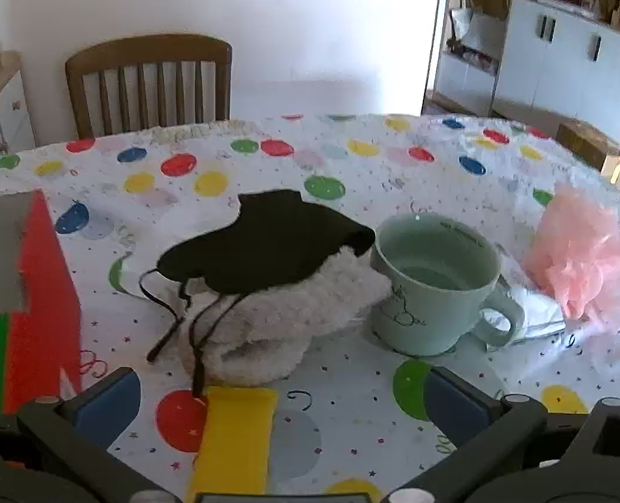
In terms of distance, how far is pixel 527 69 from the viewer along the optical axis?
2226 mm

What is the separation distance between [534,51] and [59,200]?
2.568 metres

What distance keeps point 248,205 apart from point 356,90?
1172mm

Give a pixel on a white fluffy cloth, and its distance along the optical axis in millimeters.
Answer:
(287, 327), 234 millimeters

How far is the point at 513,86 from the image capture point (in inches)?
93.11

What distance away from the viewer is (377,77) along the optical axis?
1.372m

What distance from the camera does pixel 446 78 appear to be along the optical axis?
290.4cm

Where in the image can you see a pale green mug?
(435, 286)

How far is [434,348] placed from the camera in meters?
0.288

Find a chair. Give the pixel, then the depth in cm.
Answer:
(152, 79), 108.9 cm

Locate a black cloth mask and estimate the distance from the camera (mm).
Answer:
(270, 242), 277 mm

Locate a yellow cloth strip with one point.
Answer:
[237, 439]

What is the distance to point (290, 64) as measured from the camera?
124.0 centimetres

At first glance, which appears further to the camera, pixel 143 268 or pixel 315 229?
pixel 143 268

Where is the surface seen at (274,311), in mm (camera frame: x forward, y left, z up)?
(234, 19, -32)

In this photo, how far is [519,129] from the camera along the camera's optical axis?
707mm

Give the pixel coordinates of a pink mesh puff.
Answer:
[582,256]

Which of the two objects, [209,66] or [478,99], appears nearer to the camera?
[209,66]

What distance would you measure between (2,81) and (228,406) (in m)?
0.965

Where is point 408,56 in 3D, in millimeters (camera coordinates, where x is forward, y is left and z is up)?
(1362, -335, 652)

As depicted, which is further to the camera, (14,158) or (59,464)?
(14,158)

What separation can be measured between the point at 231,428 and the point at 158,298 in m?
0.133

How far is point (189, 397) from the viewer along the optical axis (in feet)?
0.862
